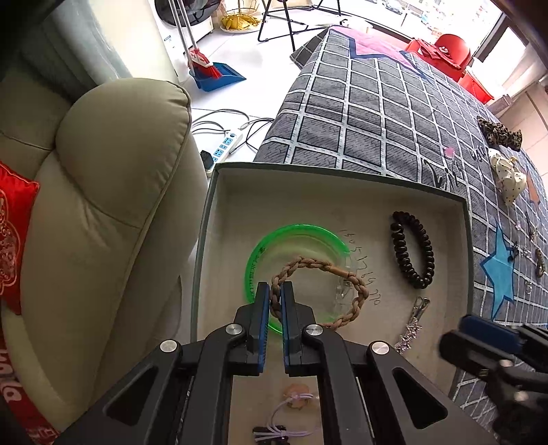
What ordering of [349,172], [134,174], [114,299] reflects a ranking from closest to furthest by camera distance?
[349,172]
[134,174]
[114,299]

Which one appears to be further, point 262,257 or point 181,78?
point 181,78

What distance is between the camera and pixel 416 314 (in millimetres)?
139

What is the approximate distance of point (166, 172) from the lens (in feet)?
0.959

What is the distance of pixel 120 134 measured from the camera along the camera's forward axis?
0.776ft

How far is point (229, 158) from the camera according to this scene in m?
0.778

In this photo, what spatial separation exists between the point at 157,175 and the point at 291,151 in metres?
0.226

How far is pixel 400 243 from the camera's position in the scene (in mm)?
141

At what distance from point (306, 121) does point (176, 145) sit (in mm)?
215

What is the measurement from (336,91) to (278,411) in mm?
313

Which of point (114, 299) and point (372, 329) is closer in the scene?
point (372, 329)

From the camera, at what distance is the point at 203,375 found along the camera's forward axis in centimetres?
5.1

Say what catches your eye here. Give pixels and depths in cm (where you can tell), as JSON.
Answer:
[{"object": "beige armchair", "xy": [102, 205], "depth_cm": 24.1}, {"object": "checked bedspread", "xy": [376, 102], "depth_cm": 19.1}, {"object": "green bangle", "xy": [297, 230]}, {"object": "tan braided bracelet", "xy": [345, 274]}, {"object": "star hair clip", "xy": [411, 324], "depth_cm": 13.7}, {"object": "open grey box", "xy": [342, 178], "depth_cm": 13.4}]

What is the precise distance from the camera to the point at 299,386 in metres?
0.127

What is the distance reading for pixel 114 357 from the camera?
1.032 feet

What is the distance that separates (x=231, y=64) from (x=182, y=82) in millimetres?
323

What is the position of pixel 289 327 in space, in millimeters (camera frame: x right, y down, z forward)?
(5, 38, 80)

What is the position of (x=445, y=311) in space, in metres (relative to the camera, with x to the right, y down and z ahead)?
(0.156, 0.072, 0.139)
